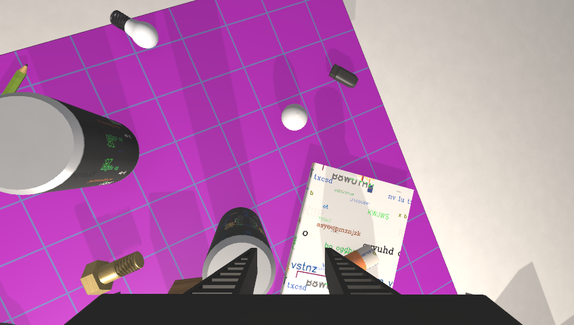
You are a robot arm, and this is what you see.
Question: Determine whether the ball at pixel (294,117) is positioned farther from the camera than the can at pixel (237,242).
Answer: Yes

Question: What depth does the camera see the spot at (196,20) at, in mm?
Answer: 299 mm

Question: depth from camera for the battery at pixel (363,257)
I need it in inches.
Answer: 11.7 in

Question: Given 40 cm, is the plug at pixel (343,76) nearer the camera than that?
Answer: Yes

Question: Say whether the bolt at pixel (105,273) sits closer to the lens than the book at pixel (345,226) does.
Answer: Yes

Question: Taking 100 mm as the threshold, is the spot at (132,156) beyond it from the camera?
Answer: Yes

